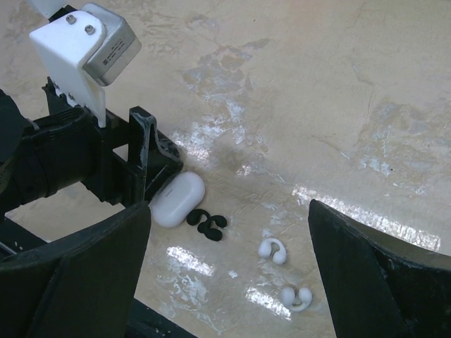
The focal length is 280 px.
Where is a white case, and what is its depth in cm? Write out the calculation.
Location: (177, 199)
Endpoints: (155, 220), (201, 179)
Apparent size = √((201 - 155)² + (220 - 179)²) = 62 px
Actual size ≈ 6.6 cm
Depth = focal length × actual size / apparent size = 280 × 6.6 / 62 = 29.8 cm
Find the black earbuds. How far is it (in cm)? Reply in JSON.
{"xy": [206, 224], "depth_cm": 29.0}
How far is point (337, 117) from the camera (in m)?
0.292
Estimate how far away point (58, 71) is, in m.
0.189
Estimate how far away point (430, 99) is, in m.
0.271
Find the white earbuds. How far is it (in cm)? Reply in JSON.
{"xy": [272, 250], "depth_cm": 27.3}
